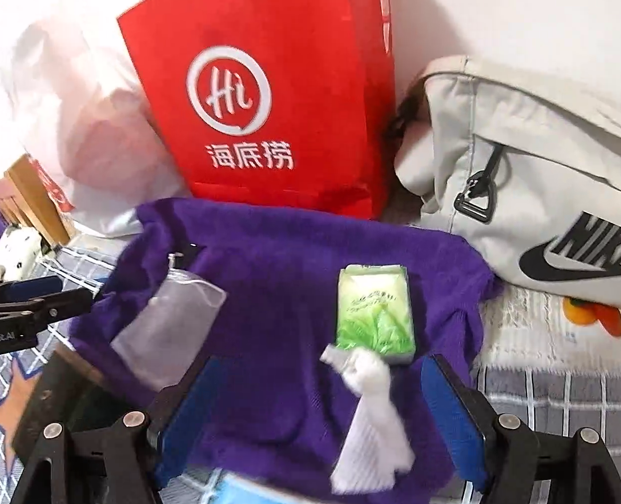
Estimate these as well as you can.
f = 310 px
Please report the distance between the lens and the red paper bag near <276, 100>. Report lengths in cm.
22.1 cm
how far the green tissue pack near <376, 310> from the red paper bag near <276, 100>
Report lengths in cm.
17.6 cm
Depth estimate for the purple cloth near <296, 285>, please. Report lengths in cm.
26.6 cm
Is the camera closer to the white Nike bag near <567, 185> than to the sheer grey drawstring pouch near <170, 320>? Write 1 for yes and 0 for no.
1
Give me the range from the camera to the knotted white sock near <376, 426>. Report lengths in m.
0.141 m
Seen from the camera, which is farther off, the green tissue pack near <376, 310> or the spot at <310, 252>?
the spot at <310, 252>
